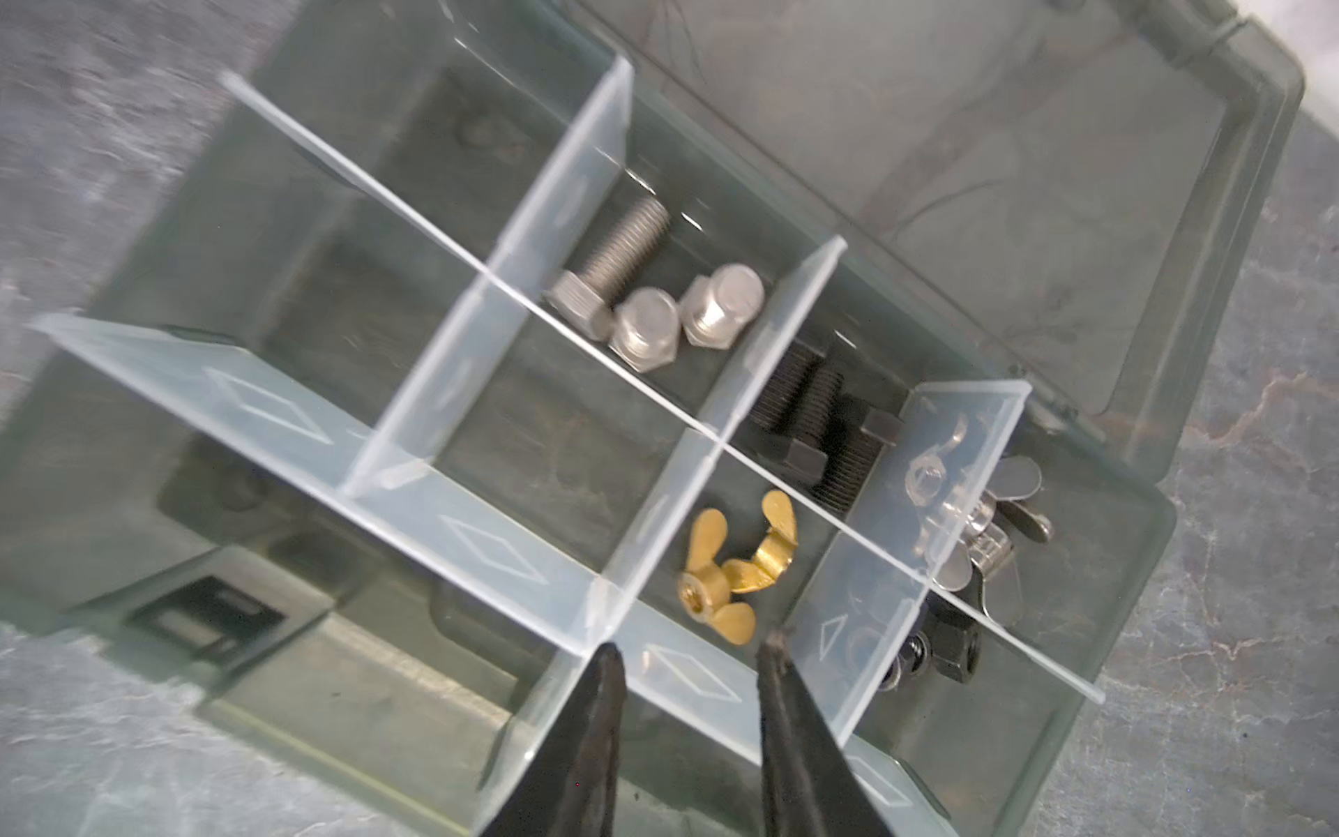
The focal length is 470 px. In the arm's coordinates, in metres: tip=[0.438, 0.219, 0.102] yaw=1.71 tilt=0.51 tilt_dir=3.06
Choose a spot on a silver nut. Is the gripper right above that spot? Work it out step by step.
Silver nut: pixel (644, 341)
Where the gripper would land: (654, 553)
Error right in the image ≈ -0.006 m
Error up in the image ≈ 0.067 m
Image right, in the arm's axes = (cos(yaw), sin(yaw)) = (cos(1.71), sin(1.71)) = (-0.139, 0.990)
Image up, in the arm's axes = (-sin(yaw), cos(yaw)) = (-0.990, -0.139)
Move = error right · image right + error up · image up = -0.006 · (-0.139, 0.990) + 0.067 · (-0.990, -0.139) = (-0.065, -0.015) m
New position = tip + move = (0.438, 0.219) + (-0.065, -0.015) = (0.373, 0.204) m
Distance to move = √((-0.065)² + (-0.015)²) = 0.067 m
Lined up (within 0.02 m)? 0.067 ≥ 0.02, so no
